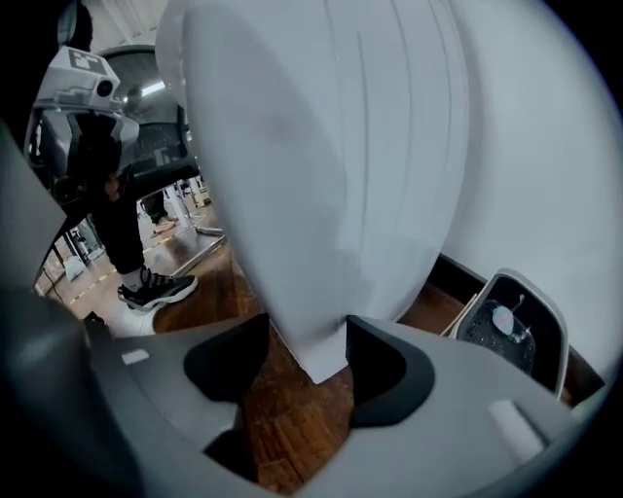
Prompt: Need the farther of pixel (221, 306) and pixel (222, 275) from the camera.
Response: Pixel (222, 275).

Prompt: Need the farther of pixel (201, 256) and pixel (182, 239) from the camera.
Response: Pixel (182, 239).

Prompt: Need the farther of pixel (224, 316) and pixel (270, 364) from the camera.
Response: Pixel (224, 316).

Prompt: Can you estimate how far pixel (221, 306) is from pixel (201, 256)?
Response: 0.358m.

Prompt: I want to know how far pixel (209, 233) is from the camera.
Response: 0.828m.

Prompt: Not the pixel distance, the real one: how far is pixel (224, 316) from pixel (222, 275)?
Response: 0.189m.

